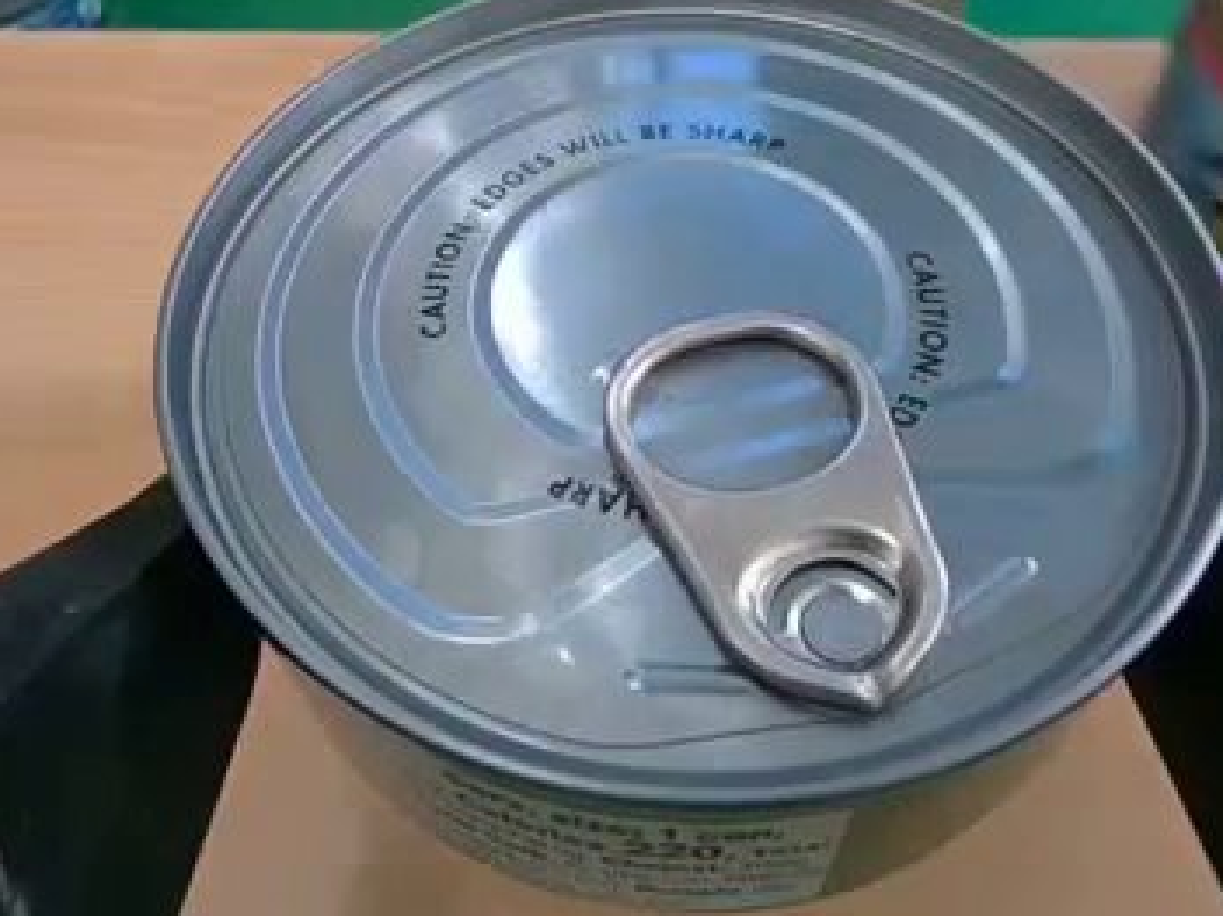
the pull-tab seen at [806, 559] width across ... 1.8 cm
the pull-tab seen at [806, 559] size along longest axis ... 3.1 cm
